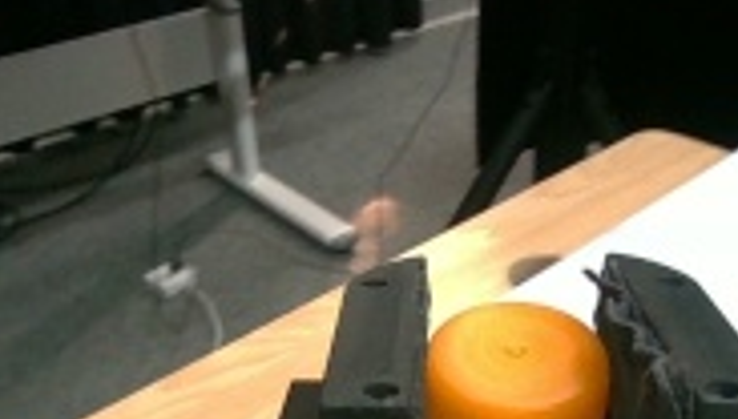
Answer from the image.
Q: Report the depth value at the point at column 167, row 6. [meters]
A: Roughly 2.17 m.
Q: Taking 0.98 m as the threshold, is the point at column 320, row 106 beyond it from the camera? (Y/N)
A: Y.
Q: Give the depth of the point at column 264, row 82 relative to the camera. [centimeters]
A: I'd estimate 252 cm.
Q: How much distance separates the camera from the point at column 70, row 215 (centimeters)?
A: The camera is 193 cm from the point at column 70, row 215.
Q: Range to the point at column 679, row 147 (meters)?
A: About 0.71 m.
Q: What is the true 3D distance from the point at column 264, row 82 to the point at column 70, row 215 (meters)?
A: Roughly 0.78 m.
